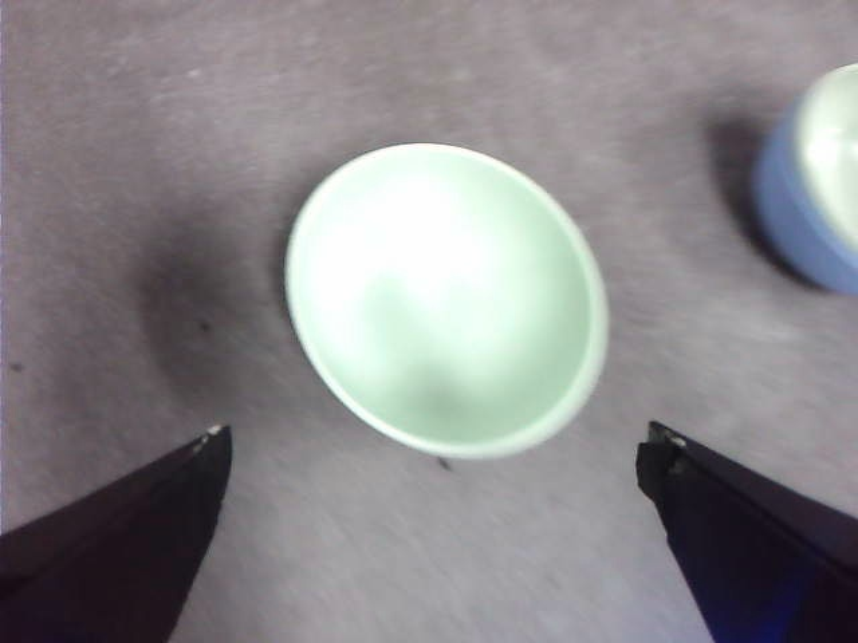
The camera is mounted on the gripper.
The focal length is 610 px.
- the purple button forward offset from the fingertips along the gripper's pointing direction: No purple button in this image
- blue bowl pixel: <794, 216>
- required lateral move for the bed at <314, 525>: Bed not visible
